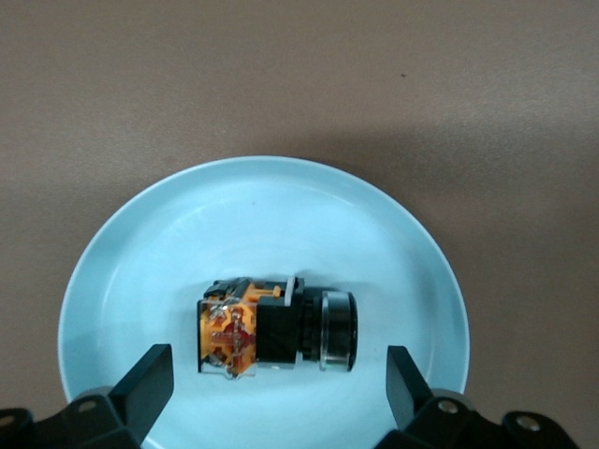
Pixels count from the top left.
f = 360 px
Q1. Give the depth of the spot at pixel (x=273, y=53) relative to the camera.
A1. 15.9 centimetres or so.

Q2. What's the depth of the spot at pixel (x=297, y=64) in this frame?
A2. Somewhere near 16.0 centimetres.

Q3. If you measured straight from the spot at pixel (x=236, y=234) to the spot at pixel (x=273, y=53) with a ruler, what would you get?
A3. Around 8.2 centimetres.

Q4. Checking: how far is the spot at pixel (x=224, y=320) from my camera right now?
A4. It's 15.0 centimetres away.

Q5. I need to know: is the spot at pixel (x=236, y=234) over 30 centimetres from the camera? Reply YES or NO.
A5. NO

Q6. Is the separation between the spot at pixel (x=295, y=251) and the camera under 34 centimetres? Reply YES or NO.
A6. YES

